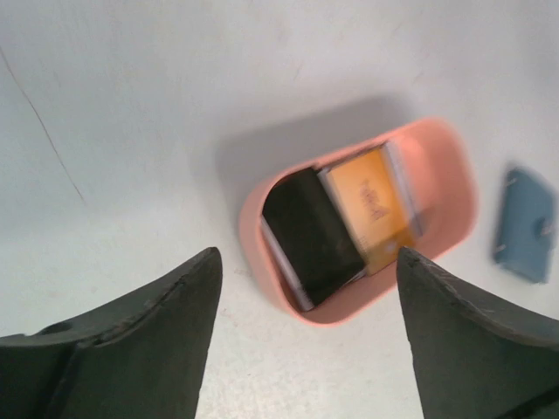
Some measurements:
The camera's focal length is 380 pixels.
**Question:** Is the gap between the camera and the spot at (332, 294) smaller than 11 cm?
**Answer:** No.

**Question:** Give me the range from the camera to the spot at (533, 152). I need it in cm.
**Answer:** Estimated at 39.7 cm.

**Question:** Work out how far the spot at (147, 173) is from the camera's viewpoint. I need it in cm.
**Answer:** It's about 22.9 cm away.

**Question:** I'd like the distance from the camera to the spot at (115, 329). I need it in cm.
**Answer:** Maybe 7.5 cm.

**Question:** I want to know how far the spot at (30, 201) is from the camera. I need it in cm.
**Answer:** 20.4 cm.

